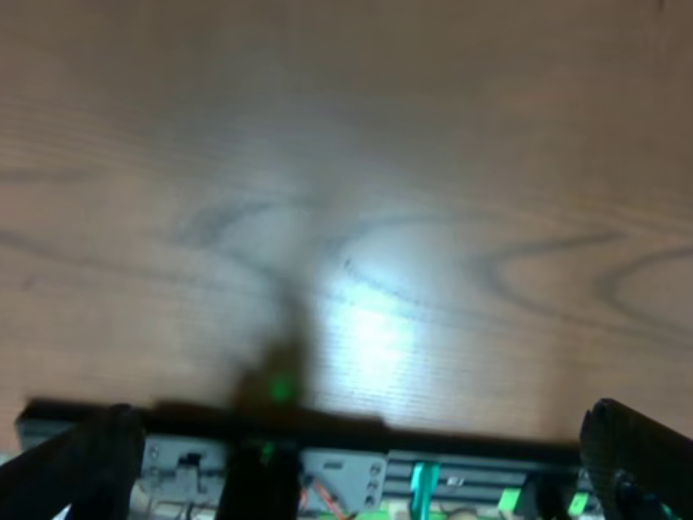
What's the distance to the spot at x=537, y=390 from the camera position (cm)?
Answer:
38.7
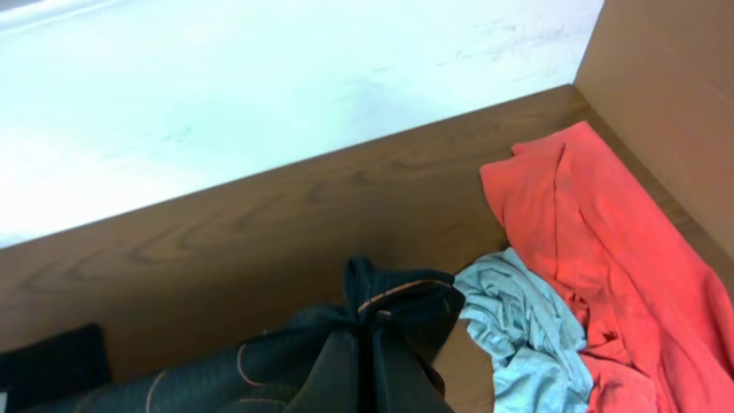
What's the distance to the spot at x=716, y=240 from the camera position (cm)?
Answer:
51.7
